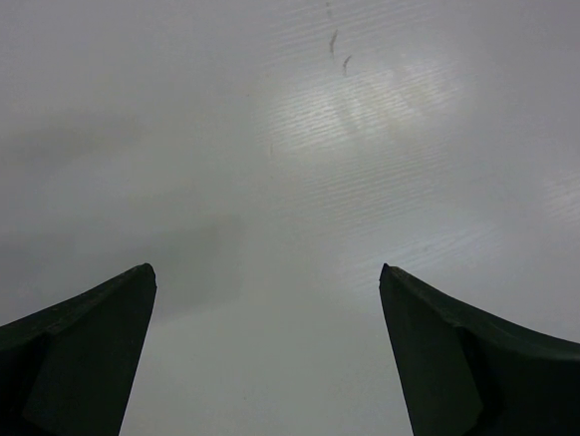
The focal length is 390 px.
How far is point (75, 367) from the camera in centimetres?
9.1

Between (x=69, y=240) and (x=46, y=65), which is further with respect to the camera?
(x=69, y=240)

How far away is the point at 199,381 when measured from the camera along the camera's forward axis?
31.4 cm

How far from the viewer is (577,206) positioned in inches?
13.91

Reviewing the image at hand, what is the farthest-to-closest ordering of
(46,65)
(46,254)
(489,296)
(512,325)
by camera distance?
(489,296), (46,254), (46,65), (512,325)

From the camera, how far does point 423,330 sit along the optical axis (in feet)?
0.345

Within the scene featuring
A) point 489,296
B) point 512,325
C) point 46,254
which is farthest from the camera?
point 489,296

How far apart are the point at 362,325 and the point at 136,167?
22.0 centimetres

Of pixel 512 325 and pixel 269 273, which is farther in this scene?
pixel 269 273

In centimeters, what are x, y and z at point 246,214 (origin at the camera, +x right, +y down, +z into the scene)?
(-3.3, -0.3, 29.7)

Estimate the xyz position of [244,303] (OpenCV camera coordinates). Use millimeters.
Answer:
(-36, 68, 310)

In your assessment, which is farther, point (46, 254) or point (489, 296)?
point (489, 296)

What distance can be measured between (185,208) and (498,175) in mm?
259

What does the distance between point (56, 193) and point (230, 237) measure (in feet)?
0.413

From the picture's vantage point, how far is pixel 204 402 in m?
0.317

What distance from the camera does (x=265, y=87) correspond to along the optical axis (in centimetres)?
28.3

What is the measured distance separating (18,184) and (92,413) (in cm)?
22.5

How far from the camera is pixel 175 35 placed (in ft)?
0.870

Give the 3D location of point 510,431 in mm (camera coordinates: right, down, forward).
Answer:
(38, 37, 67)

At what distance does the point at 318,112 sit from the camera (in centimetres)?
29.3

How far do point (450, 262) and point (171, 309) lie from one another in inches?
9.33

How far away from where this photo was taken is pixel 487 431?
0.239 feet

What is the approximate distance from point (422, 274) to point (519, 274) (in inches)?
3.86
